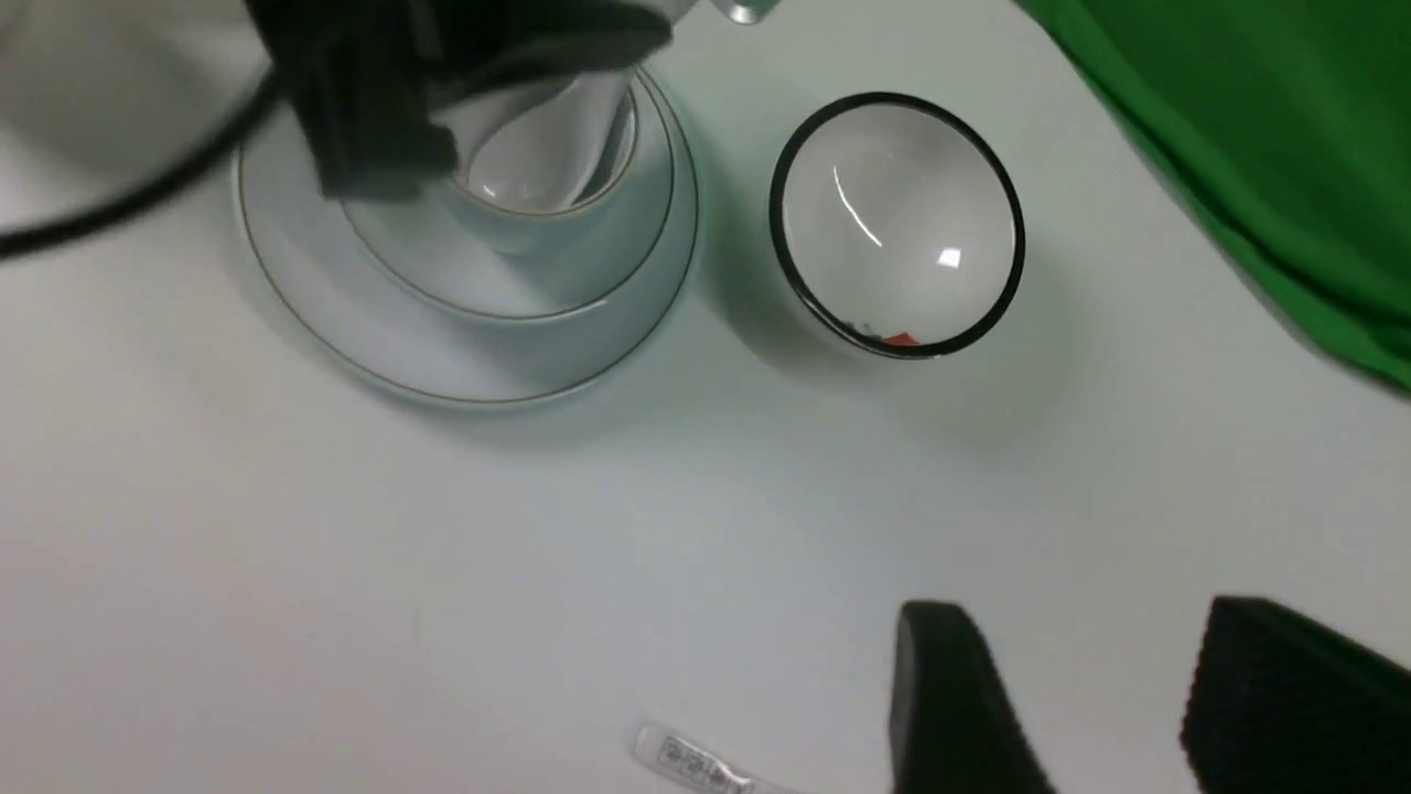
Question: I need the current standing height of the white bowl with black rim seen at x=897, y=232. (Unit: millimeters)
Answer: 55

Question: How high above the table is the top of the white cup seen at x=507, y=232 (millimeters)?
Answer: 88

